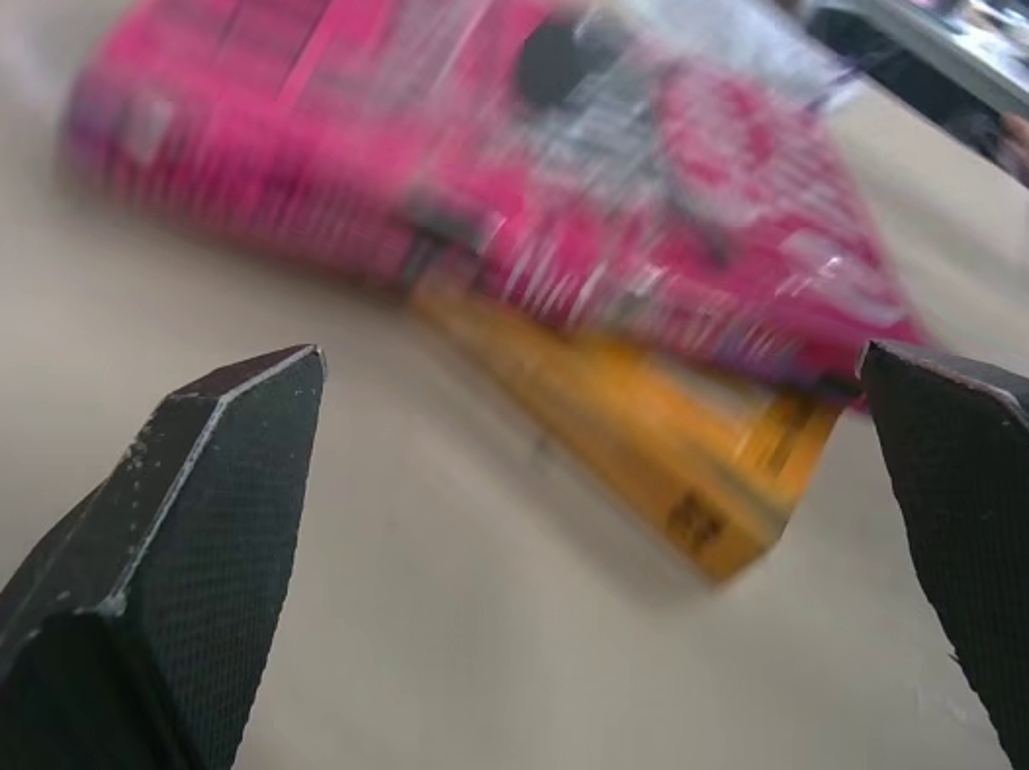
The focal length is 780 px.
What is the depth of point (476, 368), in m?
0.217
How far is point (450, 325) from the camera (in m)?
0.214
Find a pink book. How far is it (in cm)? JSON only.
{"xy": [310, 94], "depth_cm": 18.7}
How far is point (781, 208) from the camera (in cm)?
24.4
